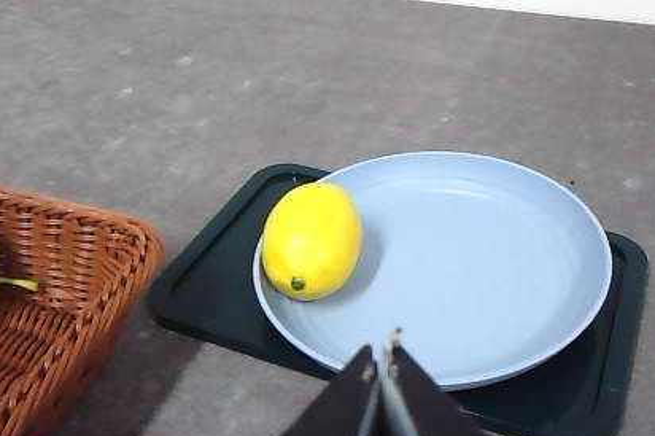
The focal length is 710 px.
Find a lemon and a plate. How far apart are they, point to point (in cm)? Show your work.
Lemon: at (313, 239), depth ≈ 37.7 cm
Plate: at (496, 266), depth ≈ 42.0 cm
Difference in the image plane ≈ 10.5 cm
Depth difference = 42.0 - 37.7 = 4.3 cm
Straight-line distance = √(difference in the image plane² + depth difference²) = √(10.5² + 4.3²) = 11.3 cm
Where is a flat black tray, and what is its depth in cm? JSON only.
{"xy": [584, 395], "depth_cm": 35.5}
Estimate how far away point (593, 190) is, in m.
0.50
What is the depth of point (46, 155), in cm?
54.9
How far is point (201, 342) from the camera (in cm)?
39.7
